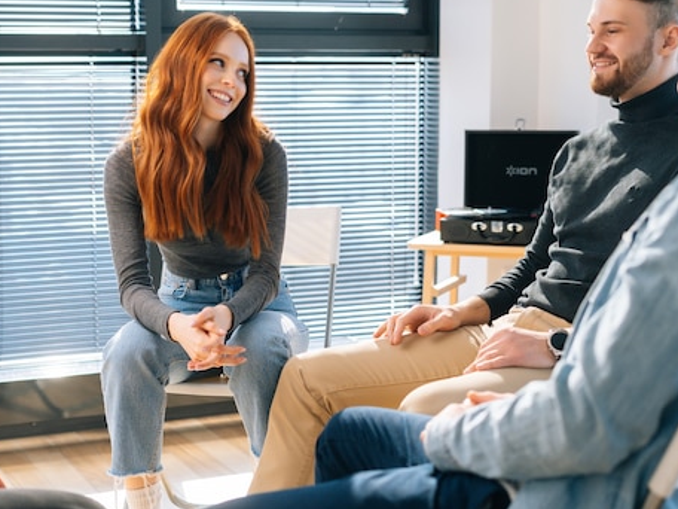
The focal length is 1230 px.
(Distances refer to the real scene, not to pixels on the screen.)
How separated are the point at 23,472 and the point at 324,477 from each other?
6.84ft

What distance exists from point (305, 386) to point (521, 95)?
233cm

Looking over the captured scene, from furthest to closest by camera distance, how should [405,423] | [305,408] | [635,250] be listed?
[305,408], [405,423], [635,250]

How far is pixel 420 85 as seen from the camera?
193 inches

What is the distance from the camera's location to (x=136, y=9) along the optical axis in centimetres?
431

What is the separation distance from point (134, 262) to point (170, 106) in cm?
40

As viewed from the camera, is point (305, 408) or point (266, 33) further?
point (266, 33)

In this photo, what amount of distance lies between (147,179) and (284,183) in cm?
36

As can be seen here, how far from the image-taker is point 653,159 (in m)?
2.67

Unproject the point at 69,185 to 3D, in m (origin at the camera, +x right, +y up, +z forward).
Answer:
(-0.95, 0.24, 4.29)

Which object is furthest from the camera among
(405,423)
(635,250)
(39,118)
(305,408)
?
(39,118)

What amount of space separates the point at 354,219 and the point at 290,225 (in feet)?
4.01

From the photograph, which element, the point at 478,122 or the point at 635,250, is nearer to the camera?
the point at 635,250

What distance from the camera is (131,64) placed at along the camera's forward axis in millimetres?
4355

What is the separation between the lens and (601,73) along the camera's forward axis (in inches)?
110

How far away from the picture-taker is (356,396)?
2590mm

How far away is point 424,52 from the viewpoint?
16.0ft

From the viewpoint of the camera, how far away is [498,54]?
179 inches

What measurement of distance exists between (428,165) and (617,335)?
3.46 metres

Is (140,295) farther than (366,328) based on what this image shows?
No

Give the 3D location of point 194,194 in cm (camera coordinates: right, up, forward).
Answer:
(-36, 15, 303)

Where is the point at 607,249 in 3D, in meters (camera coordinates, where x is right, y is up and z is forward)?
(0.57, 0.01, 2.66)

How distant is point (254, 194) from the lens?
3.09 meters
